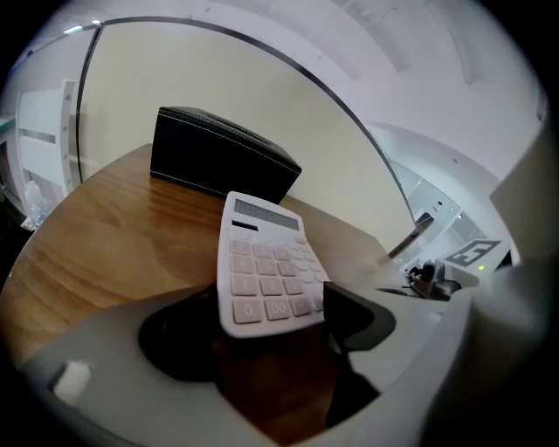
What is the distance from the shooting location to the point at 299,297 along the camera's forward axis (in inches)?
3.73

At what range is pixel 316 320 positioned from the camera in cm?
8.4

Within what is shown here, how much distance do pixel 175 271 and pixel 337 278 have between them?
219 millimetres

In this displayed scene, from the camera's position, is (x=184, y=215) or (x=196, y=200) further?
(x=196, y=200)

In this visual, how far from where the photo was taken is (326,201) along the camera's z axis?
398mm

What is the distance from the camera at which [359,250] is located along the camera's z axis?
1.147ft

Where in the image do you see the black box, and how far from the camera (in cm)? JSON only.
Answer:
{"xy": [219, 152], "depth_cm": 14.3}

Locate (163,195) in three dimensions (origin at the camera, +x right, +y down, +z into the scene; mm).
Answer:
(-142, -30, 133)

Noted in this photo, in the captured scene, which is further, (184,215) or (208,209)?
(208,209)

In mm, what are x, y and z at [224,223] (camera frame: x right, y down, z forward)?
(-51, 3, 122)

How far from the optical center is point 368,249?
40.4cm

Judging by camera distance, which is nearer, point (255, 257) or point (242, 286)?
point (242, 286)

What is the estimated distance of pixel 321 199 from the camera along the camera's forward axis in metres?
0.390

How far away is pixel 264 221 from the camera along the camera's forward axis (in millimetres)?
130

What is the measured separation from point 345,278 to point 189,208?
0.870 ft

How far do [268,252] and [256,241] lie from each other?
1.5cm

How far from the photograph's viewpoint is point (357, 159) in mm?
321

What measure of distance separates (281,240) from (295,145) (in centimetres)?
23.4
